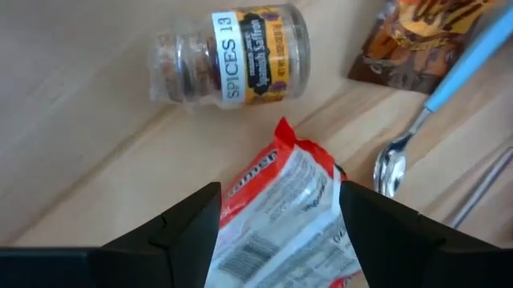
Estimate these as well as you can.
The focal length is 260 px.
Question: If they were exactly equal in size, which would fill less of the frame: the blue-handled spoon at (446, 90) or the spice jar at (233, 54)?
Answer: The blue-handled spoon.

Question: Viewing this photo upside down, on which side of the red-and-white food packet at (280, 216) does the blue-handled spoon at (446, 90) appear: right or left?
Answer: Left.

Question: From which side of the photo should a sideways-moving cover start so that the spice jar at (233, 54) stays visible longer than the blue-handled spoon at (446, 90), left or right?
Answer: Right.

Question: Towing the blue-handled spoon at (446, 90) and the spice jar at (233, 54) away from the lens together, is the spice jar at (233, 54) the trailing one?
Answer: Yes.

